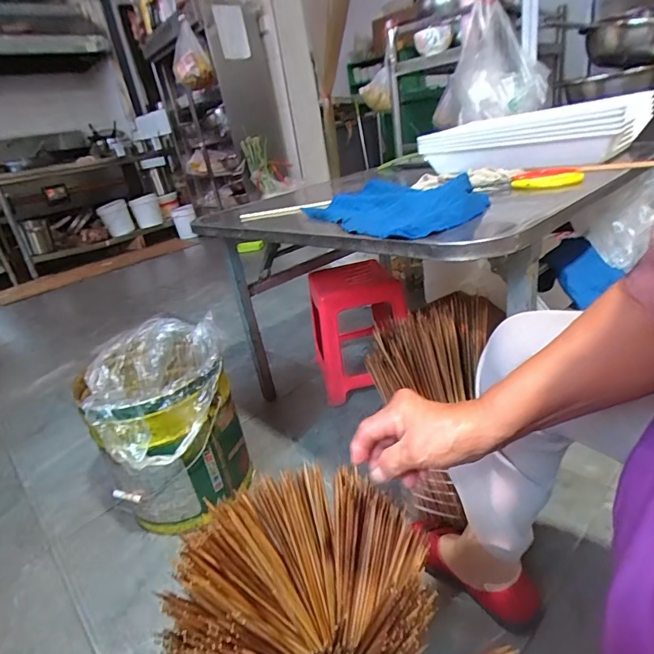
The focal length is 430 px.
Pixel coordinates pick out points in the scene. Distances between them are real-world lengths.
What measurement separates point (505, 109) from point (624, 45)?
1.104 feet

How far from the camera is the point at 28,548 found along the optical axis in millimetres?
895

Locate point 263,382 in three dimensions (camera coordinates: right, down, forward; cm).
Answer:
(-18.4, 16.3, 125.6)

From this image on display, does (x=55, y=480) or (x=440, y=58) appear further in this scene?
(x=440, y=58)

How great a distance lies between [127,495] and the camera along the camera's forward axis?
83.7 centimetres

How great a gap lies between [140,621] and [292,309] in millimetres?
1350

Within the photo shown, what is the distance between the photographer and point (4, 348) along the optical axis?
7.205 ft

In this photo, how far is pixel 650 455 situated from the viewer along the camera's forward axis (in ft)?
1.30

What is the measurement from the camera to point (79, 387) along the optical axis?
85.7cm

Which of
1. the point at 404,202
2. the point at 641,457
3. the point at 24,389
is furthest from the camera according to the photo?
the point at 24,389

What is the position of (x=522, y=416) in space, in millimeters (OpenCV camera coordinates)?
(151, 69, 333)

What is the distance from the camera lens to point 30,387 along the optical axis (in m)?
1.64

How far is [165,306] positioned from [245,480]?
1563mm

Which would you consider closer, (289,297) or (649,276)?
(649,276)

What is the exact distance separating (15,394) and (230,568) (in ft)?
5.30

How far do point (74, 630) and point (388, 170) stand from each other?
1279mm

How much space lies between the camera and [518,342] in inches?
20.85

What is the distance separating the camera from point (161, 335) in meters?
0.94

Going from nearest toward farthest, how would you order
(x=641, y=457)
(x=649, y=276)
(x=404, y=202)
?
(x=649, y=276) < (x=641, y=457) < (x=404, y=202)

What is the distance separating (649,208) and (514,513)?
0.65 m

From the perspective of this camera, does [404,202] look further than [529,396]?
Yes

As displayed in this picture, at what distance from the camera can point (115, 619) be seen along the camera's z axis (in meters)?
0.73

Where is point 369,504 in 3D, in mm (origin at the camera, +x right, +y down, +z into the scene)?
(45, 189, 461)
